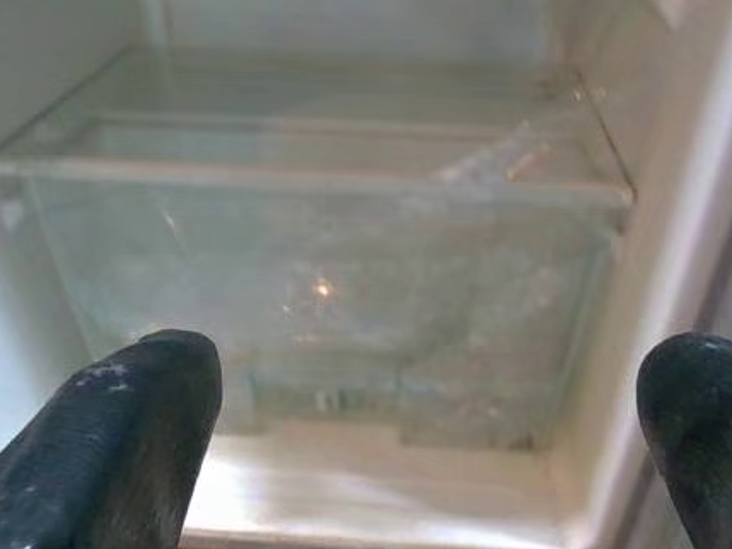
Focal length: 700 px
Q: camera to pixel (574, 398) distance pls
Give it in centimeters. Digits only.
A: 47
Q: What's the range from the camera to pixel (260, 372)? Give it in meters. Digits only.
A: 0.50
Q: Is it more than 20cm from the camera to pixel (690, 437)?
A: no
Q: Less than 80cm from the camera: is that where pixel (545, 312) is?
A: yes
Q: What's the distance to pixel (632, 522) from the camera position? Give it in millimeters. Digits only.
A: 384
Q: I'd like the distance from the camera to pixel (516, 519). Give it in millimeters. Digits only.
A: 452
